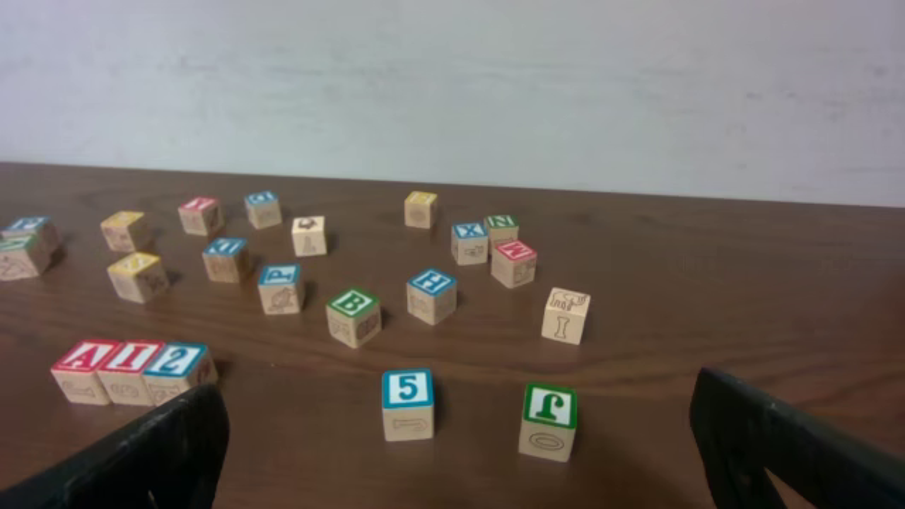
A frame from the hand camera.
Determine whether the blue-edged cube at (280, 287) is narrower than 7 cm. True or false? True.
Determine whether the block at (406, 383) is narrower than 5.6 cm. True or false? True.
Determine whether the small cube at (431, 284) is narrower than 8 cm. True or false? True.
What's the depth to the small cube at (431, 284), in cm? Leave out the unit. 37
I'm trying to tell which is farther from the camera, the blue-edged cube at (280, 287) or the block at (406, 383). blue-edged cube
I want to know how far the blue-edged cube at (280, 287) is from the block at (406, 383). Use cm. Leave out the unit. 15
